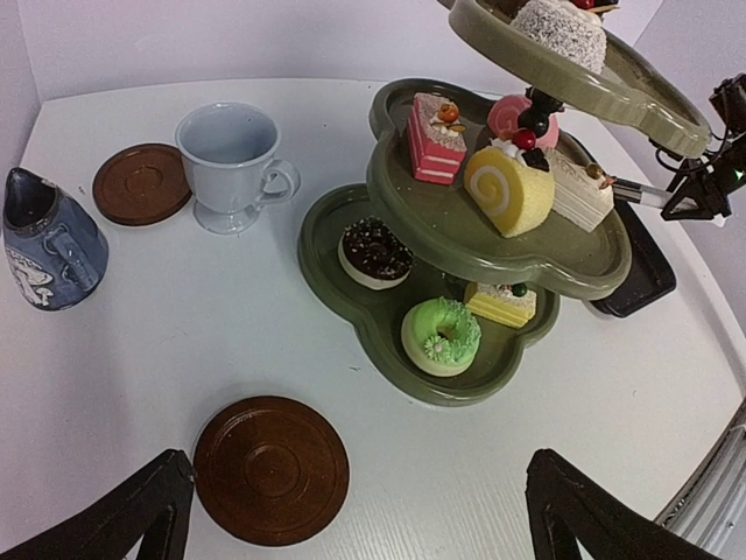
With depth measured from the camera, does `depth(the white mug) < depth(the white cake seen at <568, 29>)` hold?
no

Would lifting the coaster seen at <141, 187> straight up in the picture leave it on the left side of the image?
yes

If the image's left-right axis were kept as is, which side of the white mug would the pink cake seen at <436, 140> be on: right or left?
right

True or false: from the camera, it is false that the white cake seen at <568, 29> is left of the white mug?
true

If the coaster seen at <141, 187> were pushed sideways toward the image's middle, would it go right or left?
right

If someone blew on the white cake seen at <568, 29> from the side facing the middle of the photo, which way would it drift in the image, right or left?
right

